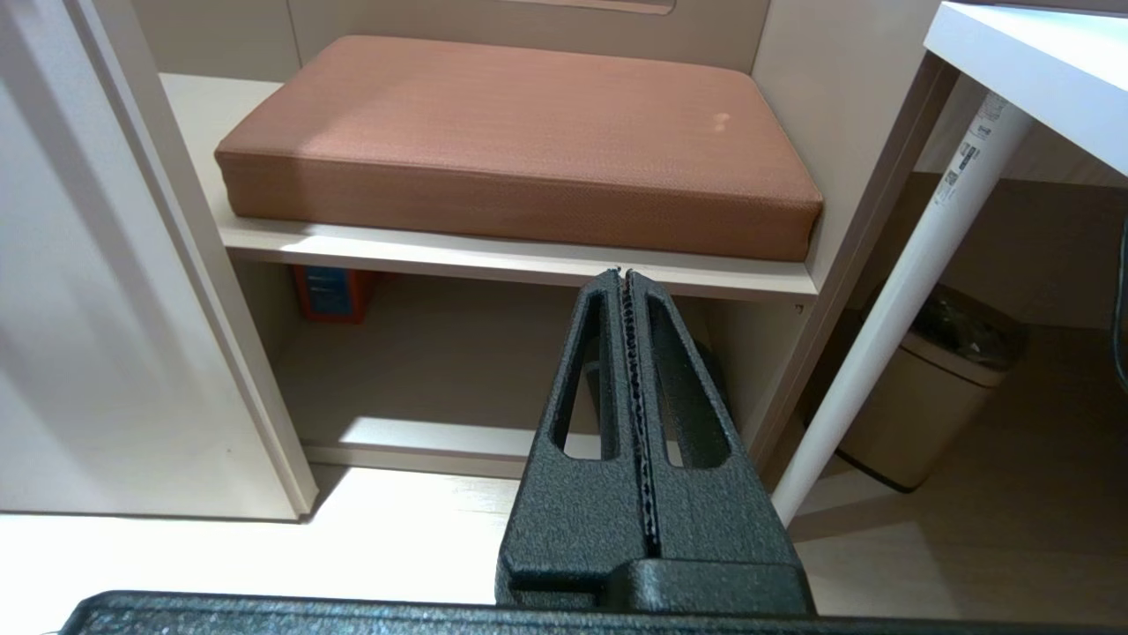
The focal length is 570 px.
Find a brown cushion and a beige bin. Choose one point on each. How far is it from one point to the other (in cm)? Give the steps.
Brown cushion: pixel (425, 135), depth ≈ 67.0 cm
Beige bin: pixel (953, 360), depth ≈ 79.0 cm
Gap in the image plane ≈ 76.5 cm
Depth gap = 79.0 - 67.0 = 12.0 cm
Total distance = sqrt(gap in the image plane^2 + depth gap^2) = sqrt(76.5^2 + 12.0^2) = 77.4 cm
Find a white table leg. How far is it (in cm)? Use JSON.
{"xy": [1000, 124], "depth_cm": 43.7}
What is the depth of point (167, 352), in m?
0.616
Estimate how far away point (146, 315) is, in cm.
58.1
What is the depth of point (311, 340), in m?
1.027
